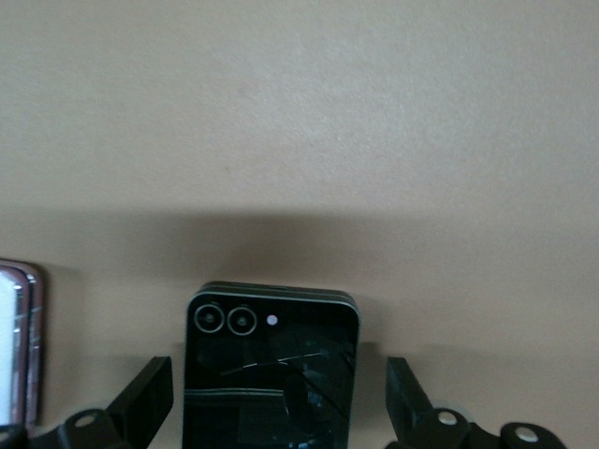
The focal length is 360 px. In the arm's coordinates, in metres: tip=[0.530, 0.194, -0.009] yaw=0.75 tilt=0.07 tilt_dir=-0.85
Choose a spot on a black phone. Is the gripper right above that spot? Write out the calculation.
Black phone: pixel (271, 350)
Spot straight below the gripper: (279, 365)
Gap right in the picture ≈ -0.002 m
Gap up in the picture ≈ 0.015 m
Picture right, in the arm's axes = (cos(yaw), sin(yaw)) = (cos(0.75), sin(0.75)) = (0.732, 0.682)
Picture up, in the arm's axes = (-sin(yaw), cos(yaw)) = (-0.682, 0.732)
Move = gap right × picture right + gap up × picture up = -0.002 × (0.732, 0.682) + 0.015 × (-0.682, 0.732) = (-0.012, 0.010) m
New position = tip + move = (0.530, 0.194) + (-0.012, 0.010) = (0.518, 0.204) m
Length of the move = √((-0.012)² + 0.010²) = 0.016 m
Lined up (within 0.02 m)? 0.016 < 0.02, so yes
